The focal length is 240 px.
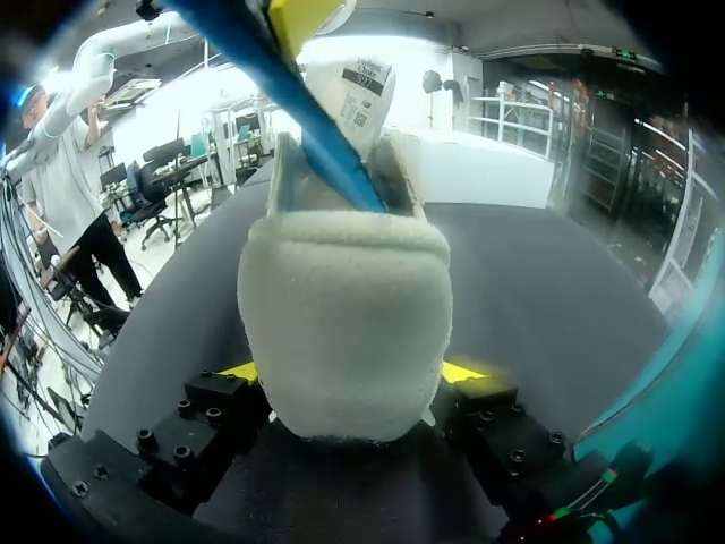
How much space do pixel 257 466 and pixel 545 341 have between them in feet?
0.694

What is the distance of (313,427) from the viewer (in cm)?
7.6

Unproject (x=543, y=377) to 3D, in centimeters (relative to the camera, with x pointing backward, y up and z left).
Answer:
(-11.4, -7.0, -12.9)

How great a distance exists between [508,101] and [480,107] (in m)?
1.230

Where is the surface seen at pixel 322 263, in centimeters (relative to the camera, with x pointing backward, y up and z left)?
(-5.8, 0.3, 0.8)

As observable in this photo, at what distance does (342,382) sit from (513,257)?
0.248 m

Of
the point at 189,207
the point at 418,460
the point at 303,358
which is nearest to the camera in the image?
the point at 303,358

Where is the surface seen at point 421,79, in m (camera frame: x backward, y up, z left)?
(-3.234, 3.652, -1.261)

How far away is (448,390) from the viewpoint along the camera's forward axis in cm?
7.9

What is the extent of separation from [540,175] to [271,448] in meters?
0.523

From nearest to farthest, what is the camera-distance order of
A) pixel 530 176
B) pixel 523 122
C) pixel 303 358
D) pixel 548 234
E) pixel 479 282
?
pixel 303 358, pixel 479 282, pixel 548 234, pixel 530 176, pixel 523 122

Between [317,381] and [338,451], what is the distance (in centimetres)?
6.0

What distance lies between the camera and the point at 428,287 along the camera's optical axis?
6.0 cm

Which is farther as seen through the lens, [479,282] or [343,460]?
[479,282]

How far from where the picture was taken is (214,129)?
1.415 m

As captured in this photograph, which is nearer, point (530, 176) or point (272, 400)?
point (272, 400)

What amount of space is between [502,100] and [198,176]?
5.581m

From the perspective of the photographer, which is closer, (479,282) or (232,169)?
(479,282)

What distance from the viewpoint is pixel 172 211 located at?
252.0 centimetres

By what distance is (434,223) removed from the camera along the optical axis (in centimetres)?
29.2

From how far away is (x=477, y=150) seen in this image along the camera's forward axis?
0.294m

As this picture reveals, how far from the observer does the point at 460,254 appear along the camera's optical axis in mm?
234

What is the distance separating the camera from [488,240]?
25.6 centimetres
